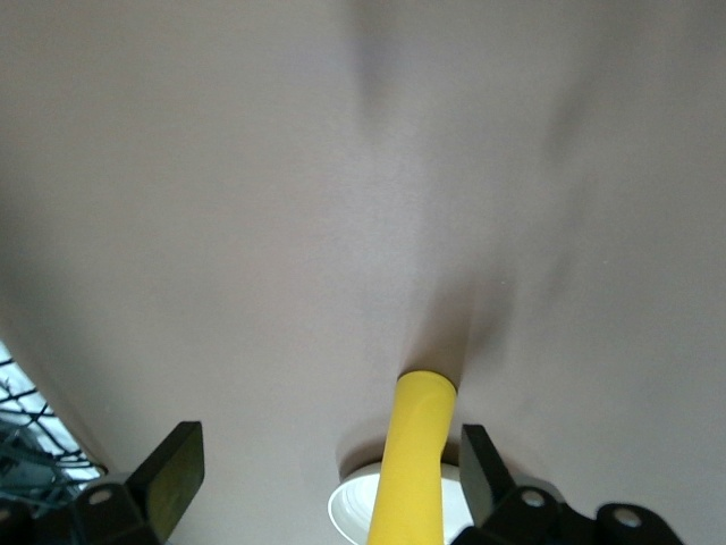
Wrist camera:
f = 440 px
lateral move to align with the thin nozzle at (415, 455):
right by 4.2 cm
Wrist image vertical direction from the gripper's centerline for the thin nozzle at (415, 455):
down
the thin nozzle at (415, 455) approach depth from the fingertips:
9.7 cm
